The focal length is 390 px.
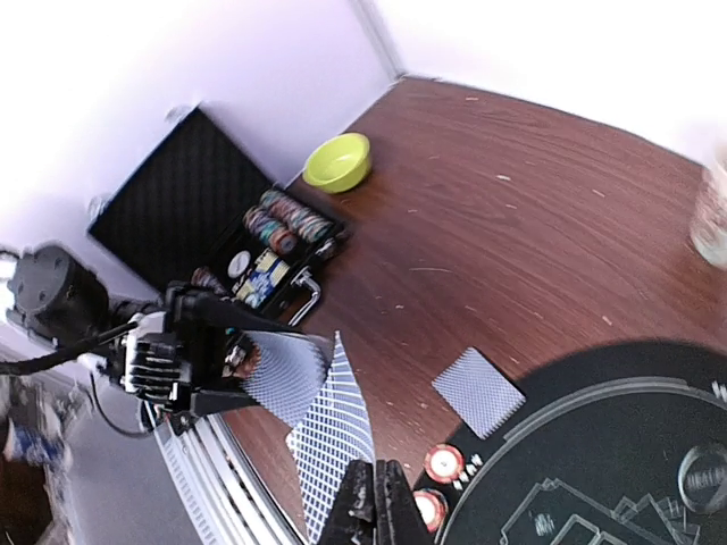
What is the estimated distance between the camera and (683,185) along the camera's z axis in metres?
0.383

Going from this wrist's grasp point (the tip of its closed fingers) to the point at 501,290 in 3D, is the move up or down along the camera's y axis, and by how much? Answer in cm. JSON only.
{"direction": "up", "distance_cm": 3.0}

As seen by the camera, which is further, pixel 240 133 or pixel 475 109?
pixel 240 133

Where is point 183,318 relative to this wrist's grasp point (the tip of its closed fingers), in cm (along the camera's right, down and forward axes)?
(-13.5, -1.9, 16.3)

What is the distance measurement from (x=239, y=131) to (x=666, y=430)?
2.568 feet

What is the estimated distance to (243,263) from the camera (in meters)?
0.642

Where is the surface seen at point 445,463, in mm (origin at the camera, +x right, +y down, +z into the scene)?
(79, 199, 355)

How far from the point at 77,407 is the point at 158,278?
0.431 metres

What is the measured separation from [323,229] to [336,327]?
0.145 m

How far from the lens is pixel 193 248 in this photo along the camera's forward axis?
64.8cm

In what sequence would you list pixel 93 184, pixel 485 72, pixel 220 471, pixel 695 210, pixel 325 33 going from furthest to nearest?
pixel 325 33, pixel 485 72, pixel 93 184, pixel 220 471, pixel 695 210

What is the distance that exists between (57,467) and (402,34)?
1211 millimetres

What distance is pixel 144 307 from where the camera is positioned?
0.273 metres

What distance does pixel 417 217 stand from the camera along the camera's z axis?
0.545 metres

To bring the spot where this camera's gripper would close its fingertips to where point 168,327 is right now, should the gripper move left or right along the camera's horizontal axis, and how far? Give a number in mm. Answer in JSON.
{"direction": "left", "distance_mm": 146}

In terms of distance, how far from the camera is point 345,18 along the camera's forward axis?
677 mm

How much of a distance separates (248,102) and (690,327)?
0.759 meters

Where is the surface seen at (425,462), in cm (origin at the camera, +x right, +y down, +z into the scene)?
(5.9, 20.2, 36.7)

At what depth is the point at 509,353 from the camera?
39.3cm

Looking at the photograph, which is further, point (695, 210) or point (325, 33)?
point (325, 33)

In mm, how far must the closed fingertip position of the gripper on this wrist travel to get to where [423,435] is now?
324

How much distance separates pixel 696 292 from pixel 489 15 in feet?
1.621

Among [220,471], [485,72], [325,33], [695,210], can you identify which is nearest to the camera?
[695,210]

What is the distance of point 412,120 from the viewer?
26.30 inches

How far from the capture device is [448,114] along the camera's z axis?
0.639 metres

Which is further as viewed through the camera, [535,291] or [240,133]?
[240,133]

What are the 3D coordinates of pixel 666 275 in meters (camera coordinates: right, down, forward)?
(0.338, 0.007, 0.349)
